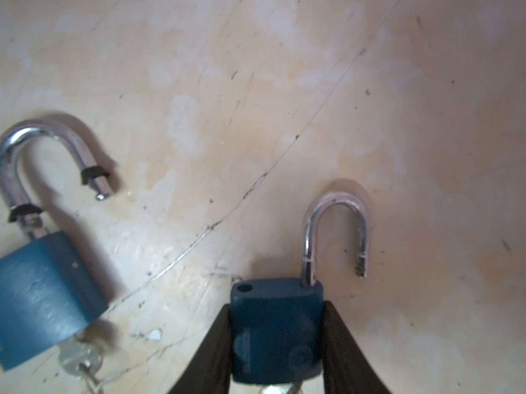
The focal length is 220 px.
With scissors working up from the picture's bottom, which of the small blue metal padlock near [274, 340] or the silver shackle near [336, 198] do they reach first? the small blue metal padlock
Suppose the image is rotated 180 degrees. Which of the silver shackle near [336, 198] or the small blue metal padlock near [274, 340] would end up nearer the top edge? the small blue metal padlock
